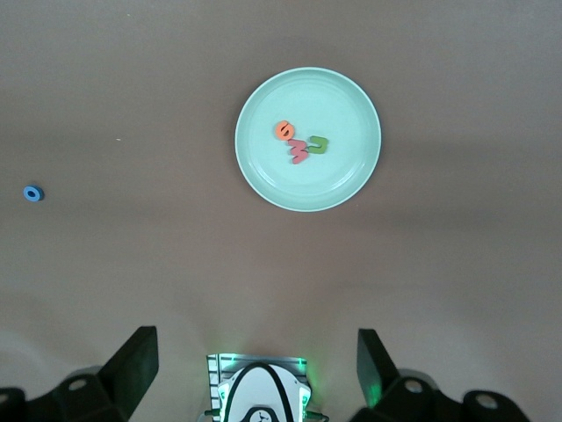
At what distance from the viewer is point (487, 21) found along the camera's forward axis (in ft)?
1.369

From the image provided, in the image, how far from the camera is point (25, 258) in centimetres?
58.2

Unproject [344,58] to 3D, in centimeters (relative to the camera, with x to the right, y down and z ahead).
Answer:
(8.0, -20.0, 43.9)

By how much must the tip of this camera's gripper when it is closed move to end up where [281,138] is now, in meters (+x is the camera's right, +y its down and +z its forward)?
(0.008, -0.163, 0.309)

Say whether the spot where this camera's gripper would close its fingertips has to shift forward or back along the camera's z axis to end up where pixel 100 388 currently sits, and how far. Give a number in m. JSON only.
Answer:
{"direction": "back", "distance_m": 0.056}

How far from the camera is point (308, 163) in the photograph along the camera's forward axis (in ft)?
1.619

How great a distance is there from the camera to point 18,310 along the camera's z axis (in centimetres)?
63.1

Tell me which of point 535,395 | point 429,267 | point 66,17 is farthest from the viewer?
point 535,395

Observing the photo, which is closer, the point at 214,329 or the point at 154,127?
the point at 154,127

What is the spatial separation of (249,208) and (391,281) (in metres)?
0.272

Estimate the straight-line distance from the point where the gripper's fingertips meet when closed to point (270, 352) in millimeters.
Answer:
536

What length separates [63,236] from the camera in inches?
22.11

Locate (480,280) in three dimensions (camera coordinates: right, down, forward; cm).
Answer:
(33.7, 11.5, 57.4)

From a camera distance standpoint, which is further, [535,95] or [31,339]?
[31,339]

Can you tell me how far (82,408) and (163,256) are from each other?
49.8 centimetres

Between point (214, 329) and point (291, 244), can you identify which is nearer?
point (291, 244)

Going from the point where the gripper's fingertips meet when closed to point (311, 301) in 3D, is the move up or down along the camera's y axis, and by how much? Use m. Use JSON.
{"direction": "down", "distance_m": 0.097}

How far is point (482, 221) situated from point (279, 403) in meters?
0.463

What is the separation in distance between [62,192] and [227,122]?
0.289 m

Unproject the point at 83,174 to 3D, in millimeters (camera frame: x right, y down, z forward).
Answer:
(-304, -58, 515)

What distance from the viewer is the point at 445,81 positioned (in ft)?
1.466

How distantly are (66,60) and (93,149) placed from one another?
0.122m

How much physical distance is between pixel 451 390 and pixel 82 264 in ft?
2.455

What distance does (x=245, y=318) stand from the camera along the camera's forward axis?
62.5cm

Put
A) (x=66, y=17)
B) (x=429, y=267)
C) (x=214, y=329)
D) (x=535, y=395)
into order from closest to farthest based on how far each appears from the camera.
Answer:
(x=66, y=17) < (x=429, y=267) < (x=214, y=329) < (x=535, y=395)

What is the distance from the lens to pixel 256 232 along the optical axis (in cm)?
54.9

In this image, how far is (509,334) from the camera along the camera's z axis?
62.2 cm
